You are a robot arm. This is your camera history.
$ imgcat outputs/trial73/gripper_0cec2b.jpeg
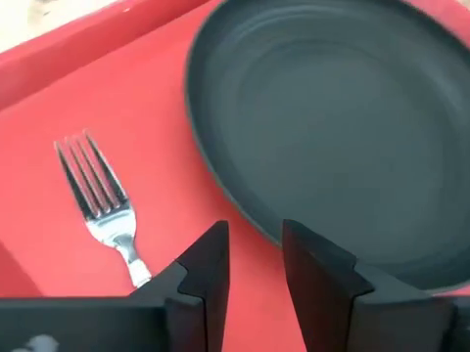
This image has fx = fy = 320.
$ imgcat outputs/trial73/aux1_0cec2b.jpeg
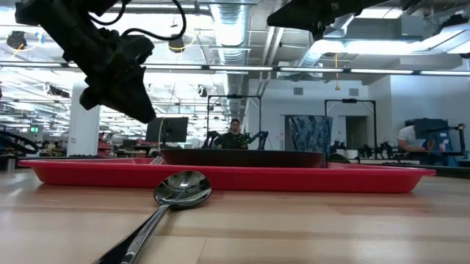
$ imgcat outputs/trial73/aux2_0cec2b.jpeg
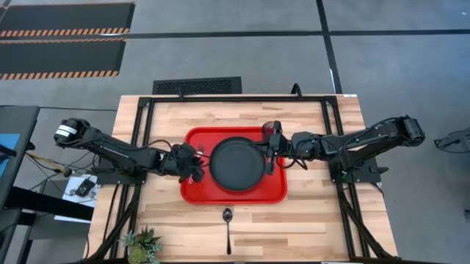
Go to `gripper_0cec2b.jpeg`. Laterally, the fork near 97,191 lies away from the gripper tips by 3.5 inches left.
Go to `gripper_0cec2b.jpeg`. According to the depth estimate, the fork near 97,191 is 7.5 inches from the camera.
